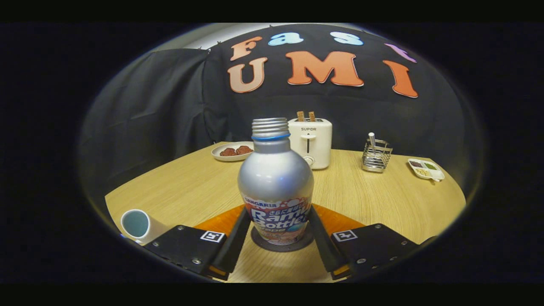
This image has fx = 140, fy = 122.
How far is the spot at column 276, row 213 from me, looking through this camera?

9.8 cm, roughly.

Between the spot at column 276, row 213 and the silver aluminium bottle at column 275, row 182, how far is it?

They're about 3.0 cm apart.

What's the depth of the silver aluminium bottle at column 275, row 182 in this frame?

The camera is 9.0 cm from the silver aluminium bottle at column 275, row 182.

